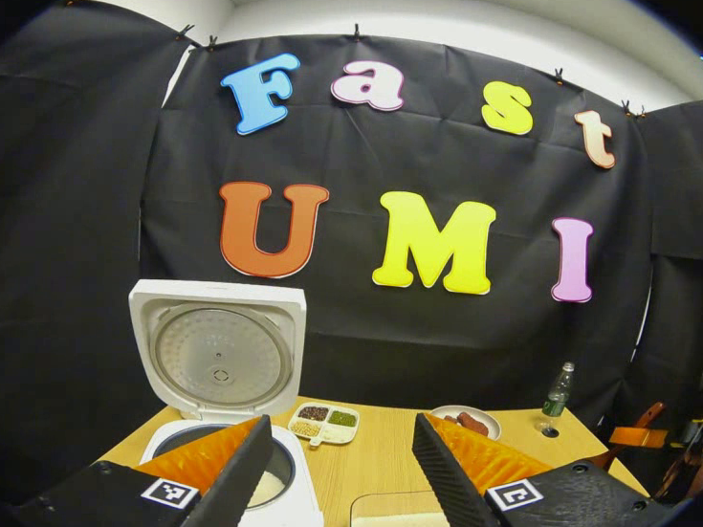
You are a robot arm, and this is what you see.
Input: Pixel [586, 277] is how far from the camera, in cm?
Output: 72.4 cm
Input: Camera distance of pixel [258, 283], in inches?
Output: 31.3 in
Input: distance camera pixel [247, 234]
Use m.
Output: 0.794 m
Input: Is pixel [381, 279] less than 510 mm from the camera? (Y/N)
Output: N
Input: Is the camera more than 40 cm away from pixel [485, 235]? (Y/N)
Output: Y
